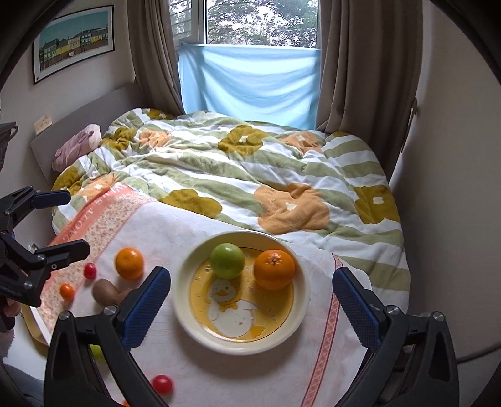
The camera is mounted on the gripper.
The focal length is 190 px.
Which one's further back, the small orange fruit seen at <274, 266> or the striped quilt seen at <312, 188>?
I'd go with the striped quilt.

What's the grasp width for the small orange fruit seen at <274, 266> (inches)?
Something like 2.3 in.

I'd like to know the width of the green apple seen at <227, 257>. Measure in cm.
5.0 cm

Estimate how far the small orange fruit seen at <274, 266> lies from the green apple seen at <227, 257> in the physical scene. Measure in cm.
I'd say 6.6 cm.

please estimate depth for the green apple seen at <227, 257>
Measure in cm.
Looks like 26.4 cm.

